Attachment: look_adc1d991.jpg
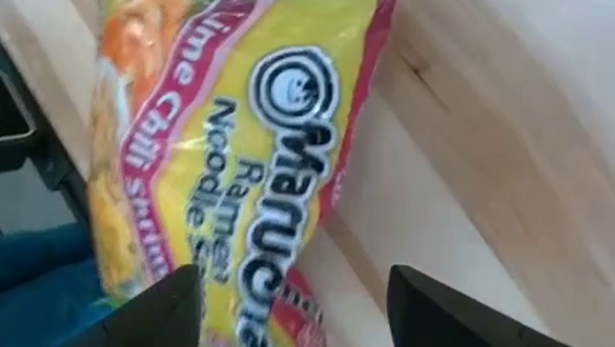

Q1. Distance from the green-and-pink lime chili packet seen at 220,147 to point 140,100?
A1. 0.032 metres

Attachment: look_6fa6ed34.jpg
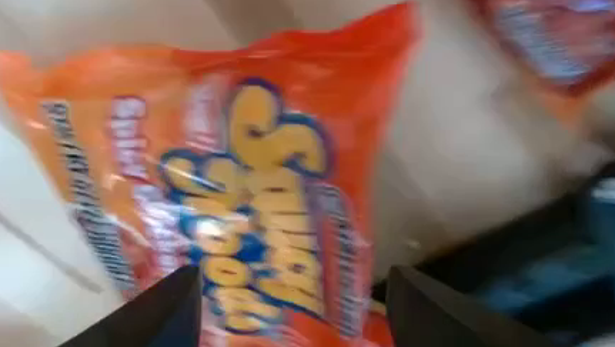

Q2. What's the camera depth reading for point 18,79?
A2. 0.126 metres

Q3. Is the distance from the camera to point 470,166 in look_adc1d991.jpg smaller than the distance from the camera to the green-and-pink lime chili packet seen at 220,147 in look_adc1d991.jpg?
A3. Nope

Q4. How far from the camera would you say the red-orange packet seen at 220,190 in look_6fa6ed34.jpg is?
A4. 0.127 metres

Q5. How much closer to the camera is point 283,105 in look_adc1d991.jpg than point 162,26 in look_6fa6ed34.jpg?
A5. 0.030 metres

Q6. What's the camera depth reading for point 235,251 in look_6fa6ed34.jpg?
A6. 0.136 metres

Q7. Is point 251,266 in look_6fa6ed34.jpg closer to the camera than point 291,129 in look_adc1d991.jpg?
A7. Nope

